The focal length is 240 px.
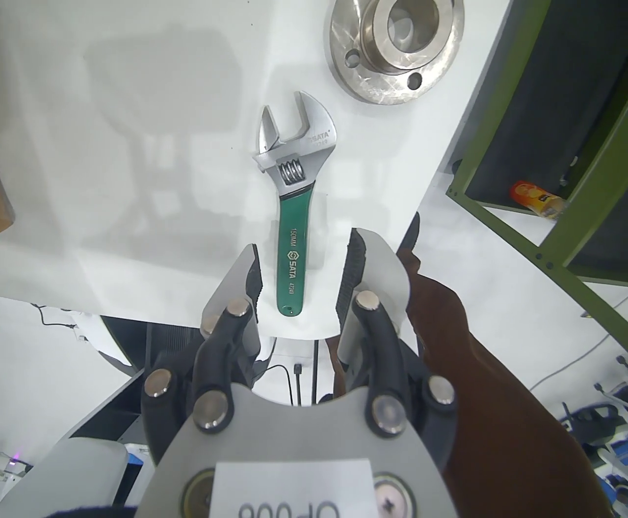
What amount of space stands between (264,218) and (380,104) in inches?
3.45

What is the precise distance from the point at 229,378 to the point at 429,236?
0.93 metres

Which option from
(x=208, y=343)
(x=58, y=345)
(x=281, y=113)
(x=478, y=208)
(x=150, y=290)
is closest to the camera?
(x=208, y=343)

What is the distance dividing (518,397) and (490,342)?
110.7cm

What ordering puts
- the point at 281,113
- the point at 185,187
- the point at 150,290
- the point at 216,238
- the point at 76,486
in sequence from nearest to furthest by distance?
the point at 281,113 → the point at 185,187 → the point at 216,238 → the point at 150,290 → the point at 76,486

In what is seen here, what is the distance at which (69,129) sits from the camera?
11.8 centimetres

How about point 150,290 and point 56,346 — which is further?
point 56,346

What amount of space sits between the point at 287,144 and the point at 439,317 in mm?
594

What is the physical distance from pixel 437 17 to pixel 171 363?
150 millimetres

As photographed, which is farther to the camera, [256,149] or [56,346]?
[56,346]

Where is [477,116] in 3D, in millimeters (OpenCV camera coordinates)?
(501, -387, 635)

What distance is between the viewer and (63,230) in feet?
0.51

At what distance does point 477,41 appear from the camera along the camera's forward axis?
9.5cm

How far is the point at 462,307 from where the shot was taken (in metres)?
0.55

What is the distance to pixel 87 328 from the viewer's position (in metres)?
0.66

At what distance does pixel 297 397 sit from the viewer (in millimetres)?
1356

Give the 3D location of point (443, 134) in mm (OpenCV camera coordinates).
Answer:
(74, -61, 118)

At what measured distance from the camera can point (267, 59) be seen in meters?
0.10

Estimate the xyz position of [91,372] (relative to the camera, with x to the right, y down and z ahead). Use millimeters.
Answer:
(-1282, 739, 1362)

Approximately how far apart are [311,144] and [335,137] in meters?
0.01

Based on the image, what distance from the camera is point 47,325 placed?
3.852ft

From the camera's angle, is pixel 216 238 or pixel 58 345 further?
pixel 58 345

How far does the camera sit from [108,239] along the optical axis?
0.524 feet
